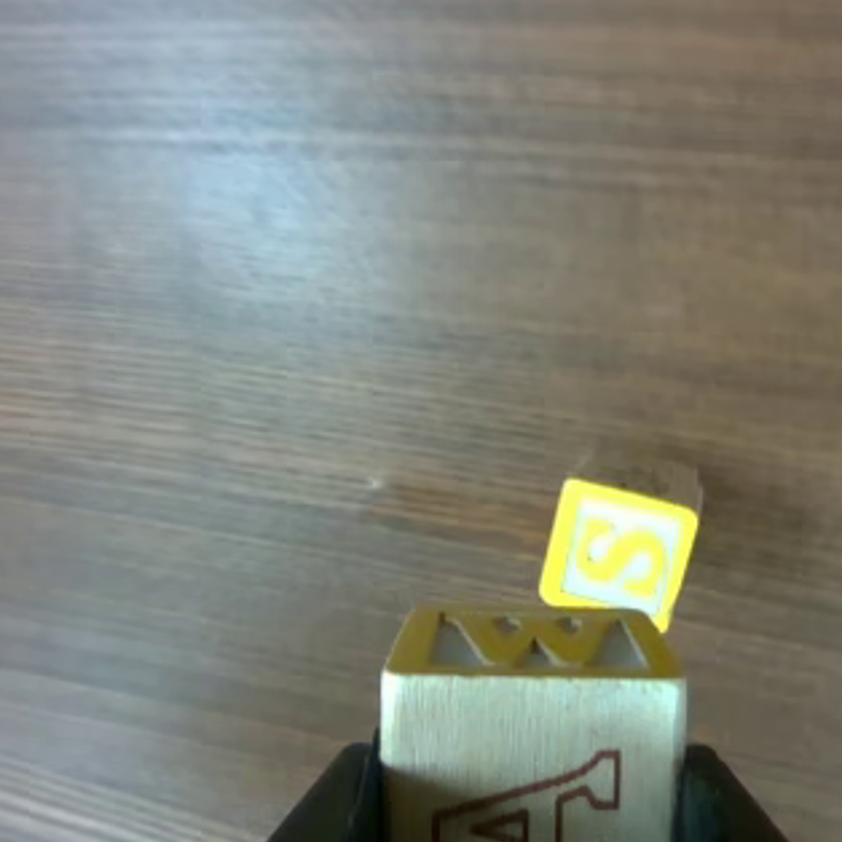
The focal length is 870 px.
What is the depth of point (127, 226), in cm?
26.7
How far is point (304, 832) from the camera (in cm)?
7.1
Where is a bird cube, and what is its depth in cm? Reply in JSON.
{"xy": [626, 526], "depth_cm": 18.8}
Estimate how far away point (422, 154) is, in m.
0.24
